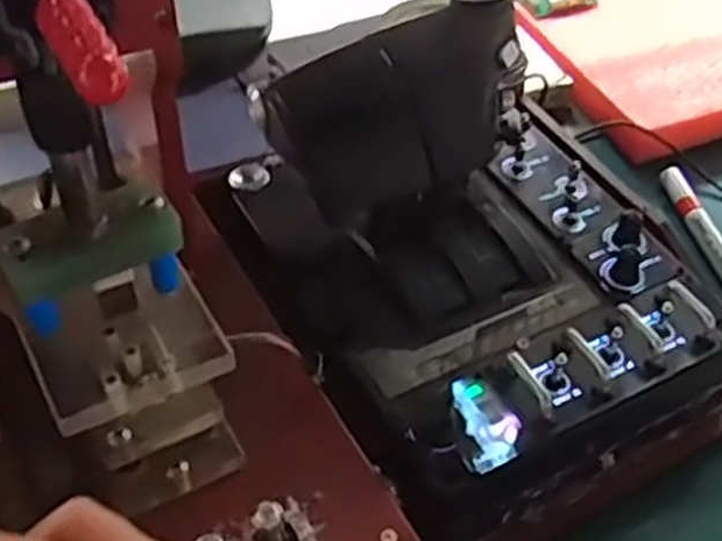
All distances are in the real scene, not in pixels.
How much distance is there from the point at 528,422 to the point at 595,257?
0.388 feet

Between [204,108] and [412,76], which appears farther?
[204,108]

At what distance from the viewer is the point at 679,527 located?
1.493 feet

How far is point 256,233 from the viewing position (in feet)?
1.580

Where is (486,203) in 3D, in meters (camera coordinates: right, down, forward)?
(0.066, -0.036, 0.481)

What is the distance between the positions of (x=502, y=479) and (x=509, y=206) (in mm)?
159

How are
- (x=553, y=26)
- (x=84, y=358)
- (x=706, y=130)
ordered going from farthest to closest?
(x=553, y=26) > (x=706, y=130) > (x=84, y=358)

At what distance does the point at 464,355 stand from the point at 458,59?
154 millimetres

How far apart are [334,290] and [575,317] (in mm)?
118

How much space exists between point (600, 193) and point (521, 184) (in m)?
0.044

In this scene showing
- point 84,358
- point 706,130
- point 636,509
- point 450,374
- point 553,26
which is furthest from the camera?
point 553,26

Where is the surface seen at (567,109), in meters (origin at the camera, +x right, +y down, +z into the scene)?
(0.151, -0.118, 0.660)

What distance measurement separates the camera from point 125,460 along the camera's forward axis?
0.357 m

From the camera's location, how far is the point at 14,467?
0.369 meters

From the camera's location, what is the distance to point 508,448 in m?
0.388

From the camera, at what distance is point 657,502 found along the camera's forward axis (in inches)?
18.27

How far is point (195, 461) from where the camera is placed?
14.64 inches

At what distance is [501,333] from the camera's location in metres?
0.433

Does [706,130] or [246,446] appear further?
[706,130]

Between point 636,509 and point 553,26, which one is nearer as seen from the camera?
point 636,509

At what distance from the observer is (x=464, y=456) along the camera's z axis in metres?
0.387

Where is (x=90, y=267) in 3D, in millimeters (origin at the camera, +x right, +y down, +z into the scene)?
(-96, -1, 340)

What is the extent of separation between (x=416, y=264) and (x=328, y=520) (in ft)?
0.477
